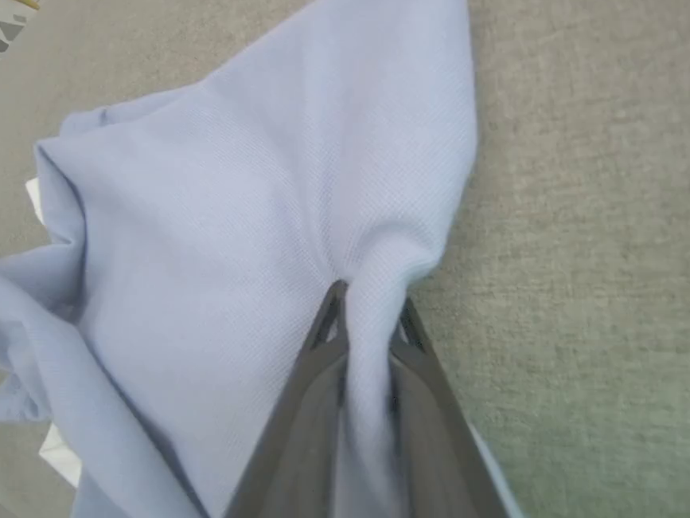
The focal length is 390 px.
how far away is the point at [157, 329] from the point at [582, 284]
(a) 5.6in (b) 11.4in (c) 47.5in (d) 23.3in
a
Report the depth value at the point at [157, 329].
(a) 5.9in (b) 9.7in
a
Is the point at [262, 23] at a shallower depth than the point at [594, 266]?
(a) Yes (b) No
b
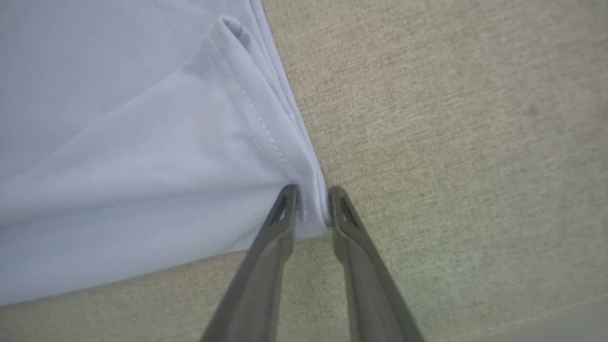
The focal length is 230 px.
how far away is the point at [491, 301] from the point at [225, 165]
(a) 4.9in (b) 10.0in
a
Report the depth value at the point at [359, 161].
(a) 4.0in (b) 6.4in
a
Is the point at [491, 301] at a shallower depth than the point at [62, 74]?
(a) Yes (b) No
a
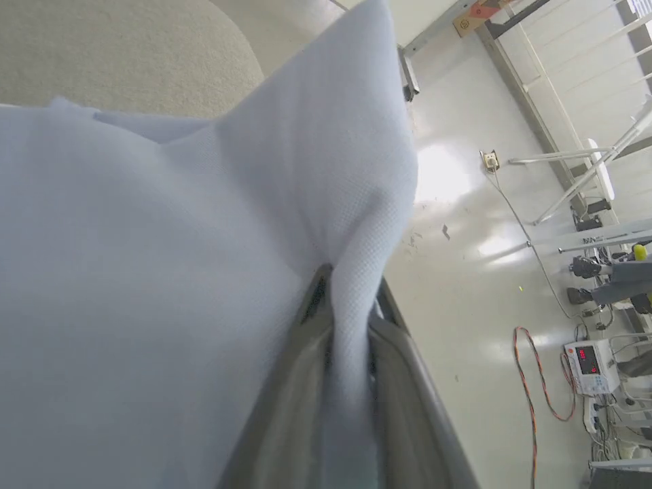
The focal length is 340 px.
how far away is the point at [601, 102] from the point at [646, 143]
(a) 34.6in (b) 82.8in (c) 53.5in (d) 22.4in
d
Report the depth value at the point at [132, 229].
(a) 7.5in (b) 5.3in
b
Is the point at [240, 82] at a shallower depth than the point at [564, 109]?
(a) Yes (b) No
a
